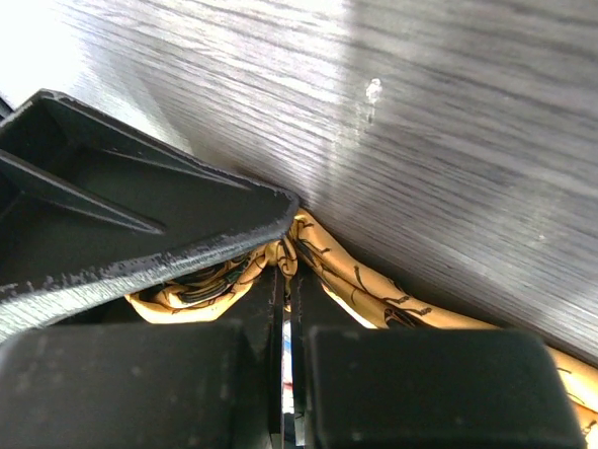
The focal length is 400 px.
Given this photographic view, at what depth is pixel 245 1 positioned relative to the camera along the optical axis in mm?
65

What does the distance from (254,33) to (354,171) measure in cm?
3.4

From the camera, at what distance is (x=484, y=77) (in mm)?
51

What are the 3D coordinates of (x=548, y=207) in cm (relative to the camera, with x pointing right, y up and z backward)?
(4.0, 0.3, -6.2)

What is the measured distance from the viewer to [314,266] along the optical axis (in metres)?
0.123

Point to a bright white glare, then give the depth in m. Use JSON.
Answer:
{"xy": [24, 26], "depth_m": 0.134}

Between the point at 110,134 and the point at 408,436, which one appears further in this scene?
the point at 110,134

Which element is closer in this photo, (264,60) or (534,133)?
(534,133)

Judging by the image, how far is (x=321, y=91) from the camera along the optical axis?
0.072 meters

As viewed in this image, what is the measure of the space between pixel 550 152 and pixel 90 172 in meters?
0.115

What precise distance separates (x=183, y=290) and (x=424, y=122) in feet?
0.320

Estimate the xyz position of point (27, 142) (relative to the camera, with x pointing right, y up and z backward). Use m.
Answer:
(-0.076, 0.023, -0.110)

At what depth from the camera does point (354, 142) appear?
3.09 inches

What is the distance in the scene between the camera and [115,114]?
149mm

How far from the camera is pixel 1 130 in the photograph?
4.07 inches

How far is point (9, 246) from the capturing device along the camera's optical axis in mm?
103

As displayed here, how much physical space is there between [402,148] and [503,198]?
0.019 meters

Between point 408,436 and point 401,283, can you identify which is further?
point 401,283
